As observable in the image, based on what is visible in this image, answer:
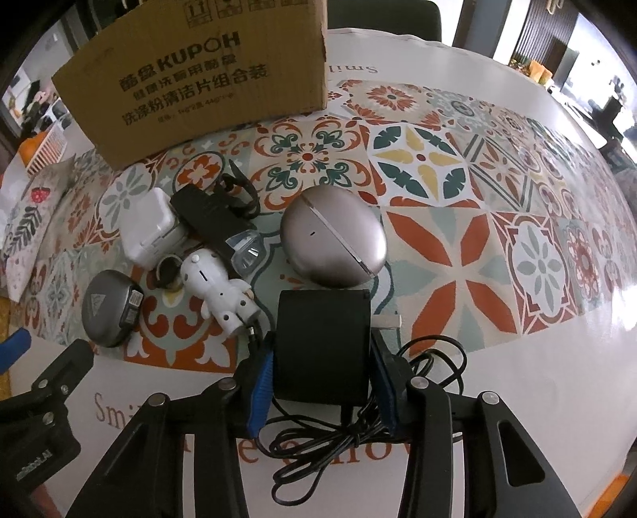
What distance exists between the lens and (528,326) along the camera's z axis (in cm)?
12.5

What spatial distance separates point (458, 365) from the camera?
0.121 meters

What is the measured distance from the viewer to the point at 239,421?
6.1 cm

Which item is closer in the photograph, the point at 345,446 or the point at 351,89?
the point at 345,446

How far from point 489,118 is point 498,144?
5.6 cm

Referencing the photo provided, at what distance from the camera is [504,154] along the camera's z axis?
180mm

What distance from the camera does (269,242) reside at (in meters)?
0.149

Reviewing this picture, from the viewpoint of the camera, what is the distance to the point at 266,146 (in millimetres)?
178

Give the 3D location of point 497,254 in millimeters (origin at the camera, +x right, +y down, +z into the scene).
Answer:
(126, -14, 143)

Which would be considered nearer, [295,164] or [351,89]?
[295,164]

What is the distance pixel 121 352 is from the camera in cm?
12.6

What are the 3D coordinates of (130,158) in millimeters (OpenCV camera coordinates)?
(-196, -119, 173)

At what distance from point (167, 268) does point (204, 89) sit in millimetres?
143

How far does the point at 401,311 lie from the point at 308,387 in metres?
0.069

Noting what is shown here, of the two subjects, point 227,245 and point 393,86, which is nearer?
point 227,245

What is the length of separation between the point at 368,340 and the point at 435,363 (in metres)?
0.056

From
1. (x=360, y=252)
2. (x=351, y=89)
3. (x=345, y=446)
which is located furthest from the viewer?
(x=351, y=89)

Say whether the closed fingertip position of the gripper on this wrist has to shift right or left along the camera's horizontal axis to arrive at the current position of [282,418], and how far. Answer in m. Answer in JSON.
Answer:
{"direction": "left", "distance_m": 0.023}

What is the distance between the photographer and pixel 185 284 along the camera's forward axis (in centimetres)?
11.7

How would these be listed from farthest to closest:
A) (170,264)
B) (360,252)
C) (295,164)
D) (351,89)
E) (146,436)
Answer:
(351,89), (295,164), (170,264), (360,252), (146,436)

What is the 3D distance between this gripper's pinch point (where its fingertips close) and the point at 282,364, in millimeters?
36

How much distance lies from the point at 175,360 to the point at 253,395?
88 millimetres

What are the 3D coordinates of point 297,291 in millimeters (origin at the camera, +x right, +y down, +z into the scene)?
(-11, 8, 109)

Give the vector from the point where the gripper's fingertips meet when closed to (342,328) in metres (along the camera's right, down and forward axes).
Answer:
(0.007, -0.014, -0.029)

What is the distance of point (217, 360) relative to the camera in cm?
12.6

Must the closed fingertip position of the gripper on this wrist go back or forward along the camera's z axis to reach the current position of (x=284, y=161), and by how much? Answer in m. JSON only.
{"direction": "forward", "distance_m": 0.042}

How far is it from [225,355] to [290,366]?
0.052 meters
